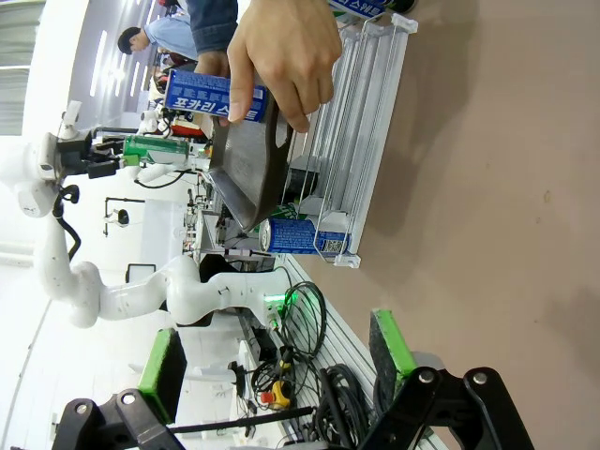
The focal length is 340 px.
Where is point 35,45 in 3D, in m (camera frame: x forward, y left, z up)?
(2.616, 3.076, 2.159)

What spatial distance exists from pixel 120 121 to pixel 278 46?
6.828 m

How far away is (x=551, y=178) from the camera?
24.1cm

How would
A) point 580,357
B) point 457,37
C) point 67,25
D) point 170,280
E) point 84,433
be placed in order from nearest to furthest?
point 84,433 → point 580,357 → point 457,37 → point 170,280 → point 67,25

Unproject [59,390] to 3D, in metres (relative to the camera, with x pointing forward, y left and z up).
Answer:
(2.277, 2.174, -1.426)

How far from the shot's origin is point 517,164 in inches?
10.86

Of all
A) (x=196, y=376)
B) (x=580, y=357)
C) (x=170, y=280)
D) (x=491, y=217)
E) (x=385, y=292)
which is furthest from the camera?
(x=196, y=376)

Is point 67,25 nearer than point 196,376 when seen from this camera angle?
No

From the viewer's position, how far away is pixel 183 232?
2799 millimetres

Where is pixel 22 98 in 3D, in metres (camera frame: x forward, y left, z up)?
(2.799, 3.277, 1.564)

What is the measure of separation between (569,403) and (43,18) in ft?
15.522

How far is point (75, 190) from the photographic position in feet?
2.150

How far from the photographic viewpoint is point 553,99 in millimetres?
232

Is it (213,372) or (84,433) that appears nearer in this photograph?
(84,433)

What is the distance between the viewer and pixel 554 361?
22.0 centimetres

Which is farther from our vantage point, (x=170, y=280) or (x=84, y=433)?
(x=170, y=280)

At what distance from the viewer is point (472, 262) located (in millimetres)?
322

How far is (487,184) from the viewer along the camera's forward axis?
0.310 metres

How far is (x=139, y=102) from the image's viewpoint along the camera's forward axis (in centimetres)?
599.5

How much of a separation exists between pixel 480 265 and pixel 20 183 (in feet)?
2.708

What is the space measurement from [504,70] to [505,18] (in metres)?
0.066

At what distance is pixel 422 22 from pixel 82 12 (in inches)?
165.60

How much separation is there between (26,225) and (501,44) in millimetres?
4780
